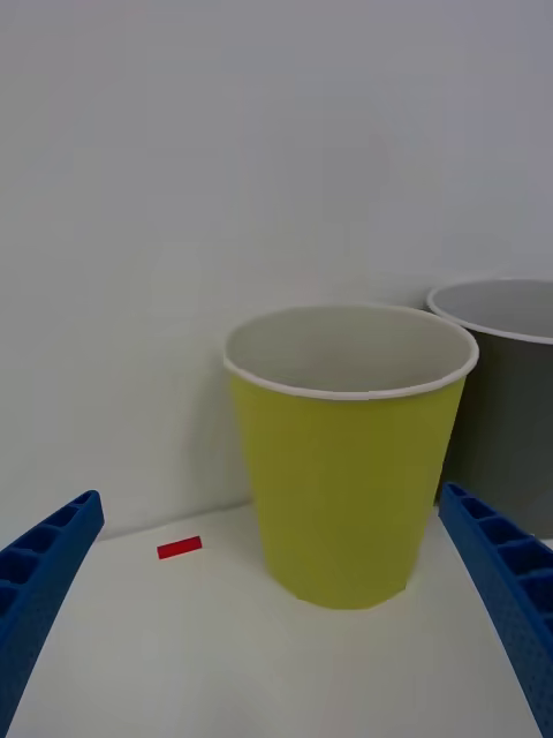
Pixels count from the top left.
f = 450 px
Taking the spot at pixel 180,664 as the reference, how far behind it is the spot at pixel 417,91 in depth?
A. 7 centimeters
B. 5 centimeters
Answer:
A.
How far is the spot at pixel 417,91 away from the spot at pixel 126,474?
A. 48 centimeters
B. 199 centimeters
C. 98 centimeters
D. 24 centimeters
Answer:
A.
How far away does the spot at pixel 419,686 sit from the point where this was shot?
A. 34 centimeters
B. 18 centimeters
Answer:
A.
Does the spot at pixel 126,474 lie beyond 30 centimeters of the camera?
A. Yes
B. No
Answer:
A.
